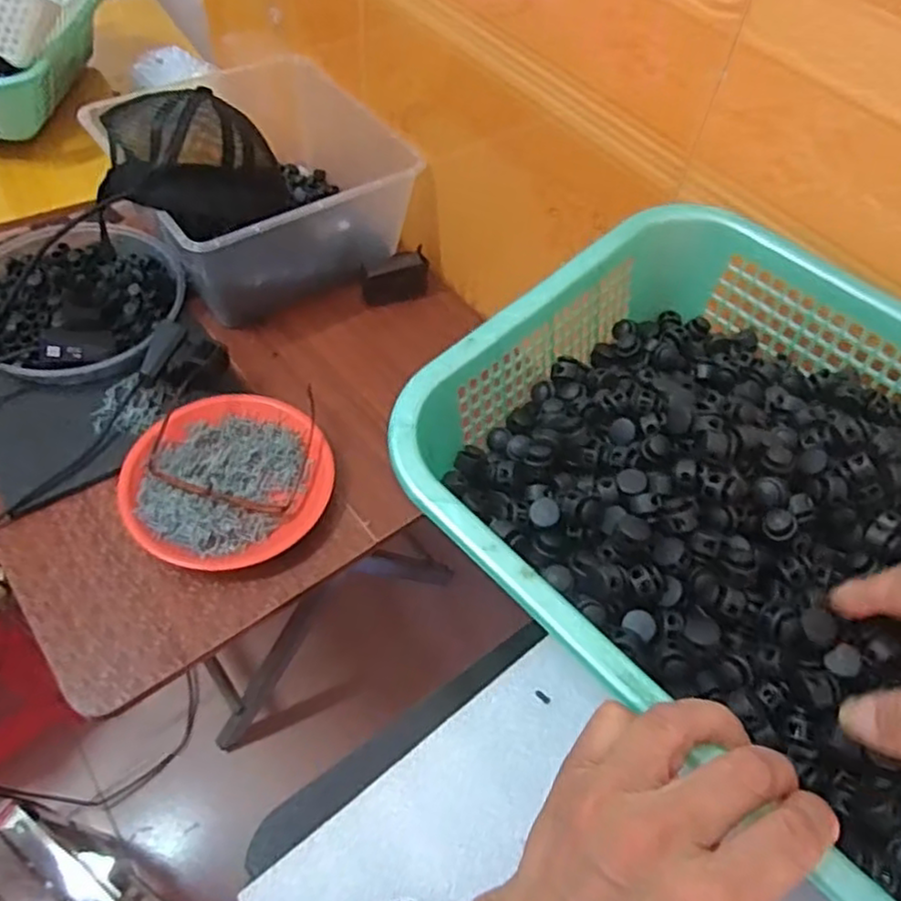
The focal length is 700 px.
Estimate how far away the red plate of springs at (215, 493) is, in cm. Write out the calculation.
Opposite edges: (117, 482), (335, 482)
True span ≈ 21.1 cm
Span in the image = 335 - 117 = 218 px
Distance = focal length × true span / span in the image = 700 × 21.1 / 218 = 67.8 cm
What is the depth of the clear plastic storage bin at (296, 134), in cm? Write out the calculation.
Opposite edges: (144, 215), (407, 213)
True span ≈ 32.6 cm
Span in the image = √((407 - 144)² + (215 - 213)²) = 263 px
Distance = focal length × true span / span in the image = 700 × 32.6 / 263 = 86.8 cm
